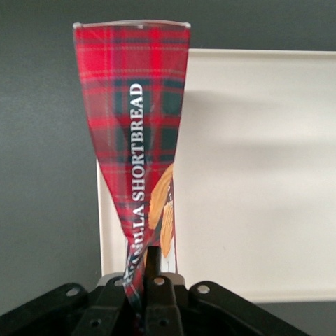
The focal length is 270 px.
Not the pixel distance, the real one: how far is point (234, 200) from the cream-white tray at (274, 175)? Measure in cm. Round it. 5
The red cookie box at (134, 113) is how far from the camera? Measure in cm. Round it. 10
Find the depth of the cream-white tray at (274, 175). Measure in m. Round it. 0.29
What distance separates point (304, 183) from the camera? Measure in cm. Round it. 30
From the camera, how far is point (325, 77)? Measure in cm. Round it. 28
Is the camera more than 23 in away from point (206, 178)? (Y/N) N
